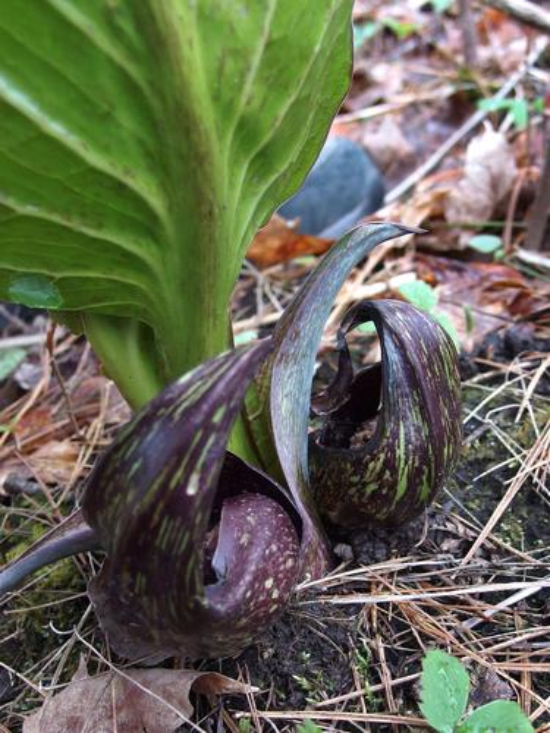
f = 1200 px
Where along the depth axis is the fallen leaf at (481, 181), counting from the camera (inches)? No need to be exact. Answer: 33 inches
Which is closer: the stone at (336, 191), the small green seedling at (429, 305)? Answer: the small green seedling
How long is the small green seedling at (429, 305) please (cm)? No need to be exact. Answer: 5 centimetres
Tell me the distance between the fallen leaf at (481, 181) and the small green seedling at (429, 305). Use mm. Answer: 196 millimetres
